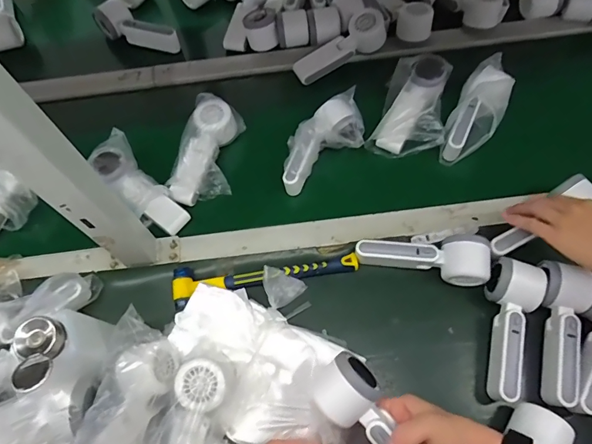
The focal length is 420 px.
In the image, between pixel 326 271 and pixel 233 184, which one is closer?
pixel 326 271

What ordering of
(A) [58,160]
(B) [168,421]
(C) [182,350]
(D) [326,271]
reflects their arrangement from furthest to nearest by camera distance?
(D) [326,271] → (C) [182,350] → (B) [168,421] → (A) [58,160]

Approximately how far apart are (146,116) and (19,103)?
35.4cm

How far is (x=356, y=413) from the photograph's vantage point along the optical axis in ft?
1.340

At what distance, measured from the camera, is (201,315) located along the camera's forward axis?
50.1 centimetres

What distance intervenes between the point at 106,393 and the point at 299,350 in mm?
210

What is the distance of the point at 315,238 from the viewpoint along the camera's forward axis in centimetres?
58.5

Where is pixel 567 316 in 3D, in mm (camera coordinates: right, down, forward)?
(316, 110, 484)

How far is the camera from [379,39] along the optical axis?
2.299ft

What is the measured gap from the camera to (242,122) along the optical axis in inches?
26.23

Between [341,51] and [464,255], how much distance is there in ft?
1.323

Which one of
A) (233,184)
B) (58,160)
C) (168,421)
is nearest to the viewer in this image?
(58,160)

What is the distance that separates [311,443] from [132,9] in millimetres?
827

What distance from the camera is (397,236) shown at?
1.880 feet

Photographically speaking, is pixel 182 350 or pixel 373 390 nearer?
pixel 373 390

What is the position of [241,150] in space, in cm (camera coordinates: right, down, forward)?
(-9.1, -11.9, 69.7)

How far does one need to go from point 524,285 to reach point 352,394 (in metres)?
0.249

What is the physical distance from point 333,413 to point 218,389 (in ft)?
0.407

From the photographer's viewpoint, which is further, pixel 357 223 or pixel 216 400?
pixel 357 223

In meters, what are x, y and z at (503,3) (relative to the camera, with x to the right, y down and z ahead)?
(0.349, -0.369, 0.702)

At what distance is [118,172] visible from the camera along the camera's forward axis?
59.1 cm

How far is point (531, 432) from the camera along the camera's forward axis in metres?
0.456

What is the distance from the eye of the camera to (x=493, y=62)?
0.654 metres
